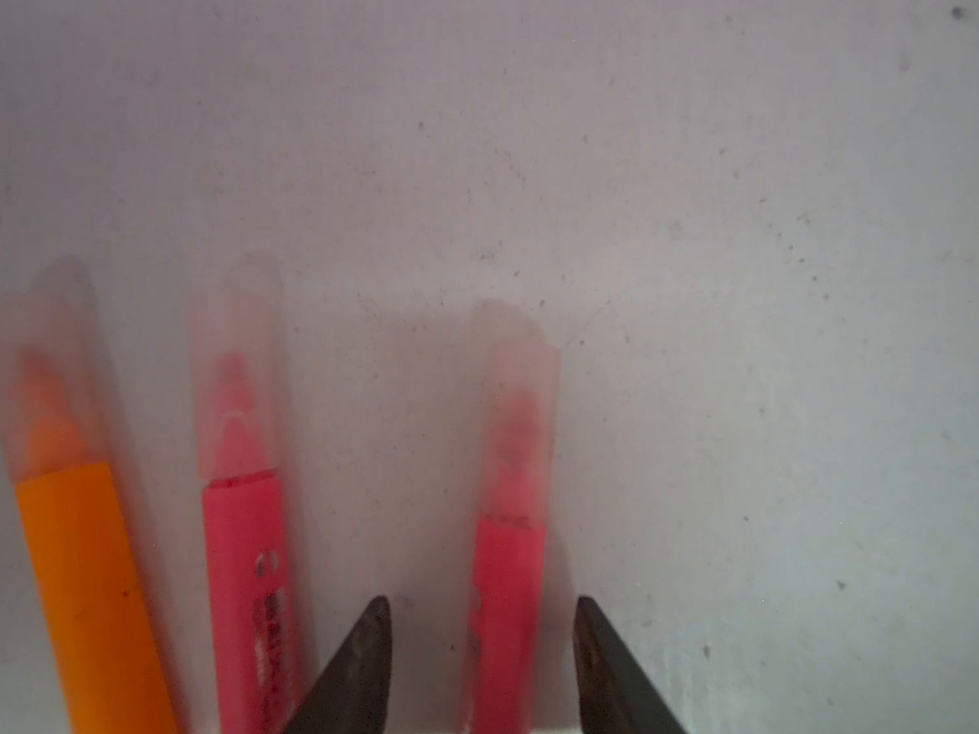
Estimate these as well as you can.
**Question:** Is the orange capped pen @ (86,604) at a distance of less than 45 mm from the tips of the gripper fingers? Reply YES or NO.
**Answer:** NO.

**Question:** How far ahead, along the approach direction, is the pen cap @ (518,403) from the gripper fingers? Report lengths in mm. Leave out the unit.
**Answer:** 27

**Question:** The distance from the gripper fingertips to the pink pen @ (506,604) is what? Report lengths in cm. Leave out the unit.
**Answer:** 0.8

